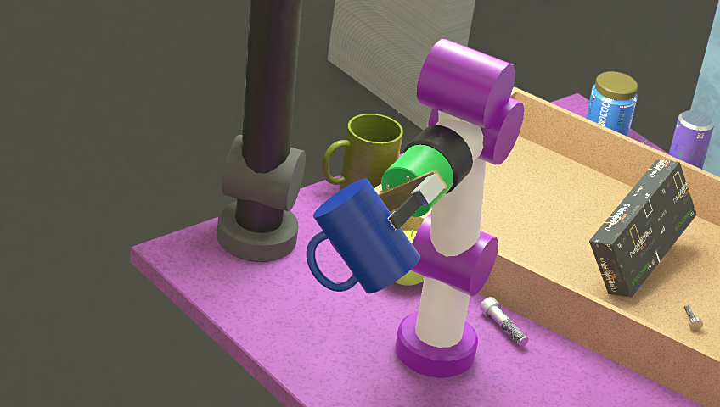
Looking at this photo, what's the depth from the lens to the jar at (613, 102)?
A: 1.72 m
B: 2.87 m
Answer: B
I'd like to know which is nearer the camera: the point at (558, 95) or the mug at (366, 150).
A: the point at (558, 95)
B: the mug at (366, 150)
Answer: B
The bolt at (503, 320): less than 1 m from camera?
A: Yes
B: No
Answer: B
